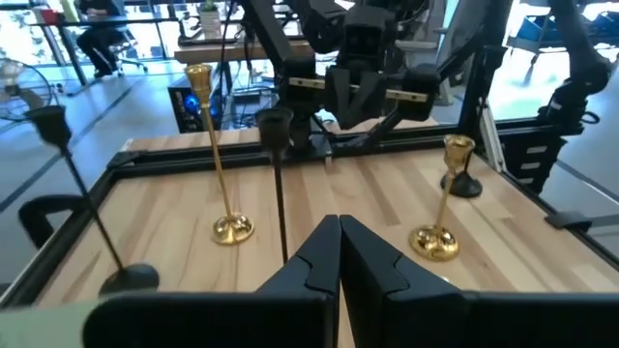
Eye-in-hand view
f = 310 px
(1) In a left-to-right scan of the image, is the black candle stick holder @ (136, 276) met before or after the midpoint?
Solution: before
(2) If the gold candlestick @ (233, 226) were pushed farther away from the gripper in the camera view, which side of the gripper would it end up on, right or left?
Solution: left
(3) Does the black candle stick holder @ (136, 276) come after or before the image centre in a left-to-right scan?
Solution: before
